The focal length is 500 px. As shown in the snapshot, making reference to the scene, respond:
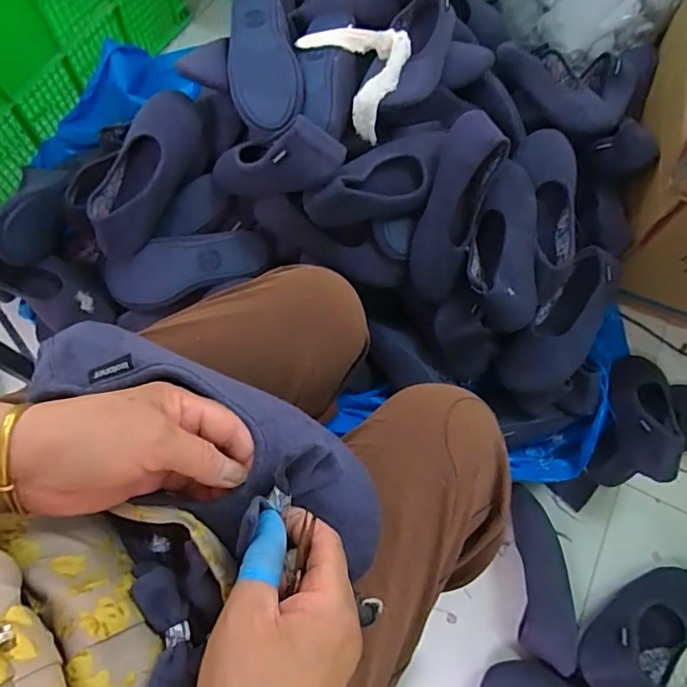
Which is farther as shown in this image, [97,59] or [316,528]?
[97,59]

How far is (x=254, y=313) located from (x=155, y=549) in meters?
0.18

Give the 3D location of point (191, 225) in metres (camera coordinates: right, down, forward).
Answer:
(-0.242, -0.189, 0.800)

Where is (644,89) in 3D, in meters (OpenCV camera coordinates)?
(0.567, -0.478, 0.944)

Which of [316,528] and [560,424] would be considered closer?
[316,528]

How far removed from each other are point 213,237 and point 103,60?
0.55 metres

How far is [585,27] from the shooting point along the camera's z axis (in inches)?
40.17

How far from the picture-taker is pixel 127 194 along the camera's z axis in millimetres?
731

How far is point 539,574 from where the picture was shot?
2.347 feet

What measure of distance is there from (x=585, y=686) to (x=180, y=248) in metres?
0.83

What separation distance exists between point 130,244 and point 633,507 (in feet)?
2.96

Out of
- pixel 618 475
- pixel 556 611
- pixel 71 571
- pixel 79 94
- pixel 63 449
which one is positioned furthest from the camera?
pixel 79 94

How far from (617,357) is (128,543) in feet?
2.82

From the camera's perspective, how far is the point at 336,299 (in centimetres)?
41.1

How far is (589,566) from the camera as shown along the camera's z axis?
2.598 feet

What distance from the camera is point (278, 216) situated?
750 millimetres

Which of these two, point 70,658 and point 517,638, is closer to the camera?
point 70,658

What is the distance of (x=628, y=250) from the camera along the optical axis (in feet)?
2.78

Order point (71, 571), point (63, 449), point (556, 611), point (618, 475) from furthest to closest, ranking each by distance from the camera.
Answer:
point (618, 475)
point (556, 611)
point (71, 571)
point (63, 449)

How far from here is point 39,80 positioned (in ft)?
3.07

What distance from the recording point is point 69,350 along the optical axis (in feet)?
1.07

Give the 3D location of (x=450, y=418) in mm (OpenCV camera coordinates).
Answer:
(77, 54, 361)

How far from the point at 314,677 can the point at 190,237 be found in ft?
2.14
